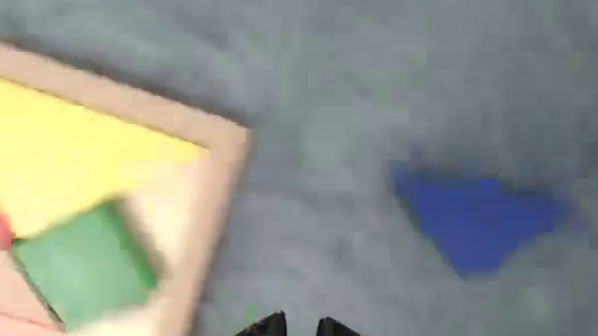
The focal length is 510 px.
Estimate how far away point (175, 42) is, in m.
0.169
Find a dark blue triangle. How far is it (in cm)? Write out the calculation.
Position in the image: (476, 219)
Edges: (467, 274), (484, 177)
Size in the image = sqrt((484 - 467)^2 + (274 - 177)^2) = 98 px
True size: about 3.6 cm
Depth = focal length * true size / size in the image = 510 * 3.6 / 98 = 18.7 cm
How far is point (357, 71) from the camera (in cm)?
17.2
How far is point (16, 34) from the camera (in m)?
0.168
